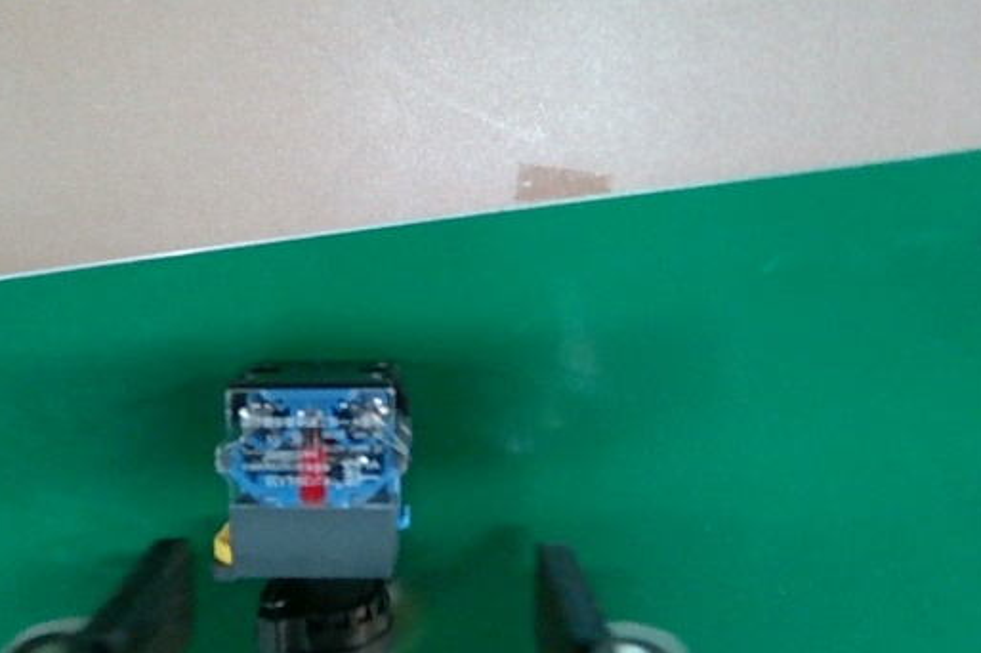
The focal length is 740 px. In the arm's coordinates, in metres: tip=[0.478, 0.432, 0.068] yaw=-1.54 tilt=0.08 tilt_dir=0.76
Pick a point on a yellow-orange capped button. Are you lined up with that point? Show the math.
Yellow-orange capped button: pixel (313, 485)
Going straight down, the gripper lands at: (368, 573)
Gap right in the picture ≈ -0.007 m
Gap up in the picture ≈ 0.026 m
Picture right, in the arm's axes = (cos(yaw), sin(yaw)) = (cos(-1.54), sin(-1.54)) = (0.031, -1.000)
Picture up, in the arm's axes = (-sin(yaw), cos(yaw)) = (1.000, 0.031)
Move = gap right × picture right + gap up × picture up = -0.007 × (0.031, -1.000) + 0.026 × (1.000, 0.031) = (0.026, 0.008) m
Goal = tip + move = (0.478, 0.432) + (0.026, 0.008) = (0.504, 0.440) m
Length of the move = √(0.026² + 0.008²) = 0.027 m
Lined up (within 0.02 m)? 0.027 ≥ 0.02, so no
